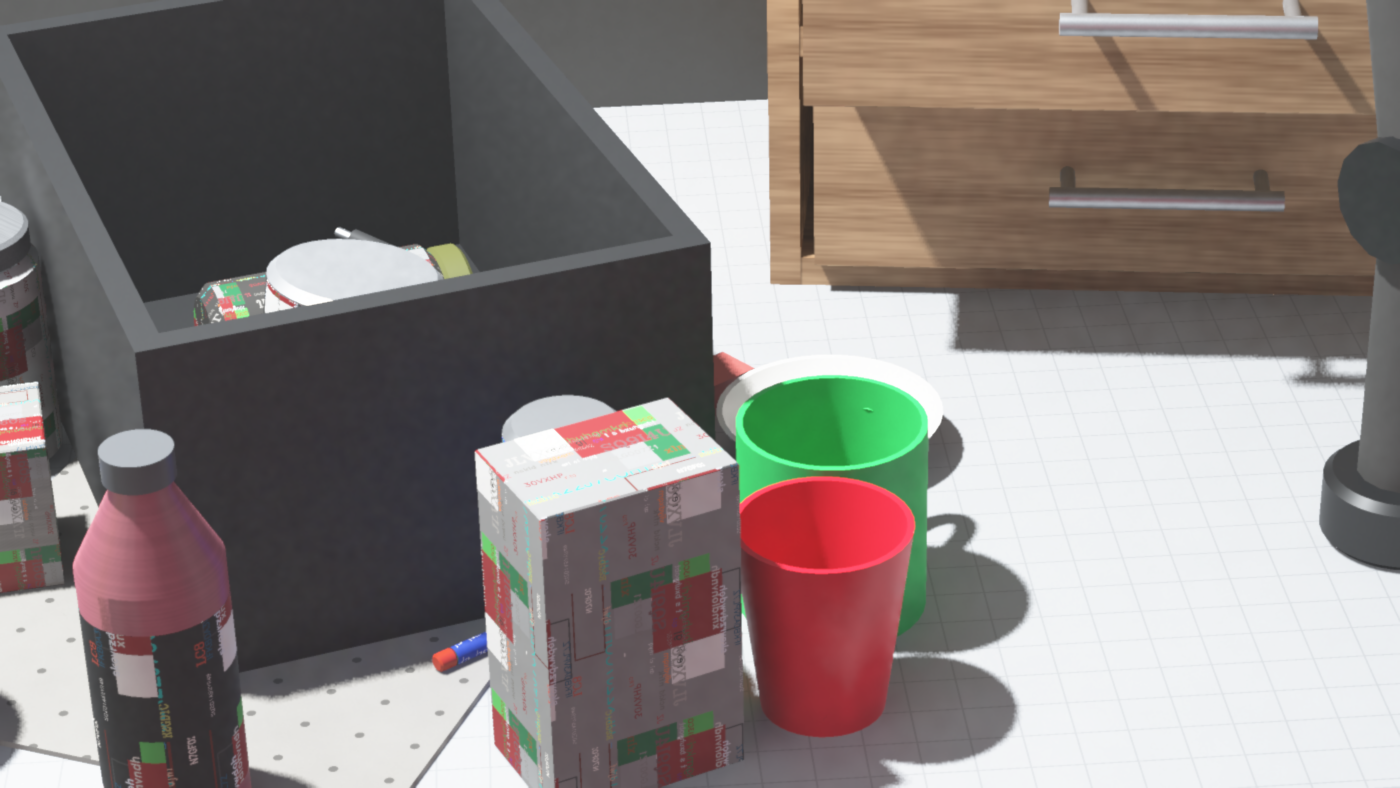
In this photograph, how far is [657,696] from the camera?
1.352 metres

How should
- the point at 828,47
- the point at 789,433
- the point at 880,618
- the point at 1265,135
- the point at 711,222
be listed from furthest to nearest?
1. the point at 711,222
2. the point at 1265,135
3. the point at 828,47
4. the point at 789,433
5. the point at 880,618

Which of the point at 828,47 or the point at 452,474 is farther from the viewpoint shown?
the point at 828,47

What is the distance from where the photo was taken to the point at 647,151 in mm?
1934

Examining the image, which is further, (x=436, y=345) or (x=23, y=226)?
(x=23, y=226)

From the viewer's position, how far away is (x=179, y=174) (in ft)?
5.696

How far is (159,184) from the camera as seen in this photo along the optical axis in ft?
5.691

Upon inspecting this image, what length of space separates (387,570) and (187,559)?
0.580 ft

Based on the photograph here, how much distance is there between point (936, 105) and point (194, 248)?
0.426 meters

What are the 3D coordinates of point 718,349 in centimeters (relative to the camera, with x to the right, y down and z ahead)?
(1.0, -2.4, 171.5)

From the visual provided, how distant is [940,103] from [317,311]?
14.65 inches

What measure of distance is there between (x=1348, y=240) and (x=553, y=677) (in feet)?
1.984

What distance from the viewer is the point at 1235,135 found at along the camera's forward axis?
170.0 cm

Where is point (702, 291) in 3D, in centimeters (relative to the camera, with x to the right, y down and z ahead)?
(0.1, -4.6, 145.0)

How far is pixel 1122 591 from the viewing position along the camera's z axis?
59.12 inches

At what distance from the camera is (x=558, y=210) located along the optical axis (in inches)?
63.55

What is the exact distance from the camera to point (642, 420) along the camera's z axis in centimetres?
135.0
